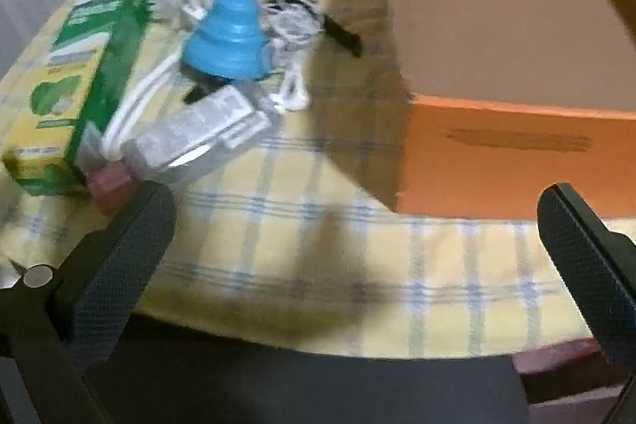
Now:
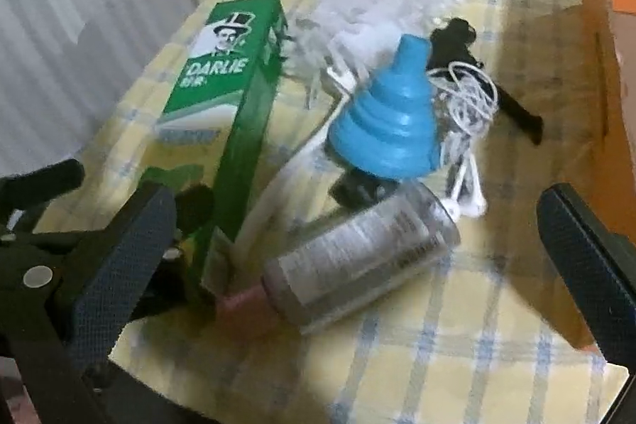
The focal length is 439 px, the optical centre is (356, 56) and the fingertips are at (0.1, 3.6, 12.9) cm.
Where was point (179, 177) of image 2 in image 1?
[62, 86]
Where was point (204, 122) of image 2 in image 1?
[83, 46]
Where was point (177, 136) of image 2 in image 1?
[62, 59]
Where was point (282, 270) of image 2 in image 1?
[137, 145]
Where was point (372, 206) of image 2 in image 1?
[209, 95]
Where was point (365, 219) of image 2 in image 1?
[202, 103]
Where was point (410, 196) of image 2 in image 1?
[240, 86]
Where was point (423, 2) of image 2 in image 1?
out of view
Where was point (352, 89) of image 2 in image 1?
[201, 18]
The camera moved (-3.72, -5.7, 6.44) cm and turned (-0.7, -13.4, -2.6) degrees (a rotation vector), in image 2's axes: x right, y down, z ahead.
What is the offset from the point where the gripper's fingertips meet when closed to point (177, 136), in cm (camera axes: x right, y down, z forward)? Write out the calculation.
In image 1: (62, 59)
Lens distortion: too large to triangulate
Estimated depth ≈ 24.3 cm
Right of the camera ≈ -10.6 cm
Down from the camera ≈ 4.7 cm
From the fingertips = (right, down, depth) − fingertips = (-10.6, 4.7, 24.3) − (0.1, 3.6, 12.9) = (-10.7, 1.1, 11.4) cm
Between the fingers? no
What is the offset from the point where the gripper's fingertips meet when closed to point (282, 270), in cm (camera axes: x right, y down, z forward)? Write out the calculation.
In image 1: (137, 145)
Lens distortion: too large to triangulate
Estimated depth ≈ 18.6 cm
Right of the camera ≈ -3.4 cm
Down from the camera ≈ 10.0 cm
From the fingertips = (right, down, depth) − fingertips = (-3.4, 10.0, 18.6) − (0.1, 3.6, 12.9) = (-3.5, 6.4, 5.7) cm
Between the fingers? no
